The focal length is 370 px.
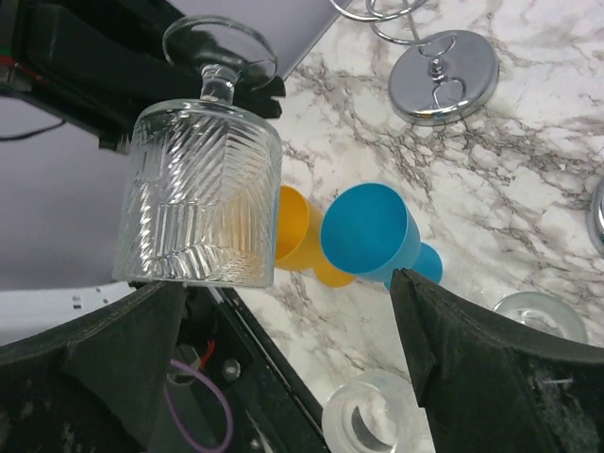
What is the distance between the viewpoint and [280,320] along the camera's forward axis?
524 millimetres

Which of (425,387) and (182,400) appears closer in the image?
(425,387)

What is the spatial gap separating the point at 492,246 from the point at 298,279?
254 millimetres

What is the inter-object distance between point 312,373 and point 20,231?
21.08 inches

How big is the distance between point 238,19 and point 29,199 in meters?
0.45

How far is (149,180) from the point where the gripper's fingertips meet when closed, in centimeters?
6.9

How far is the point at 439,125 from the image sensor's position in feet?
1.65

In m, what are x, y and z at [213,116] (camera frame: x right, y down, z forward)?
(-0.037, -0.046, 0.150)

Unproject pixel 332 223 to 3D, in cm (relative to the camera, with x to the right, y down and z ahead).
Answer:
(2.6, -0.6, 35.3)

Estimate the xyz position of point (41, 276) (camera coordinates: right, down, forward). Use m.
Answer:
(-0.488, 0.087, 0.679)

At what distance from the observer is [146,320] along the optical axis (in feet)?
0.37

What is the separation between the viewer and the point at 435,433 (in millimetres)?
109

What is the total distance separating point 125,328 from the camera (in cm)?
10.0

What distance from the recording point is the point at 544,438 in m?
0.06

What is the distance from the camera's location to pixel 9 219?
0.59 meters

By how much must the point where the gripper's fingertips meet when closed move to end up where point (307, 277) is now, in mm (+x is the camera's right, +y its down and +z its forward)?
(9, 49, 376)

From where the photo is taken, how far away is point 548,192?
0.41 metres

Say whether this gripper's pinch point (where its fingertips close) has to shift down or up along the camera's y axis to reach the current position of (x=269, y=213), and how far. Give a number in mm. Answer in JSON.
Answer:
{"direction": "up", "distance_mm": 27}

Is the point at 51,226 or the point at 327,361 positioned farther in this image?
the point at 51,226

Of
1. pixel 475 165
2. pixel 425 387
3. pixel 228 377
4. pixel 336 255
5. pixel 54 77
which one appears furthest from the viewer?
pixel 228 377

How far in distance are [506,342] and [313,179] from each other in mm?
511

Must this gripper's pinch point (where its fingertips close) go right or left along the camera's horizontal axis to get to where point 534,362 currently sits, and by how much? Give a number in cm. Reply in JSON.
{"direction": "right", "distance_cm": 4.4}

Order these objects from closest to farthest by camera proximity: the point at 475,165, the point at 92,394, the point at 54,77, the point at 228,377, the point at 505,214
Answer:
1. the point at 92,394
2. the point at 54,77
3. the point at 505,214
4. the point at 475,165
5. the point at 228,377

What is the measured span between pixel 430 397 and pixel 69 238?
73.0 cm

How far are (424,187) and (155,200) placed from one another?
0.40 metres

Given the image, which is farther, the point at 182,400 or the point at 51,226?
the point at 51,226

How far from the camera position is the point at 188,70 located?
183 mm
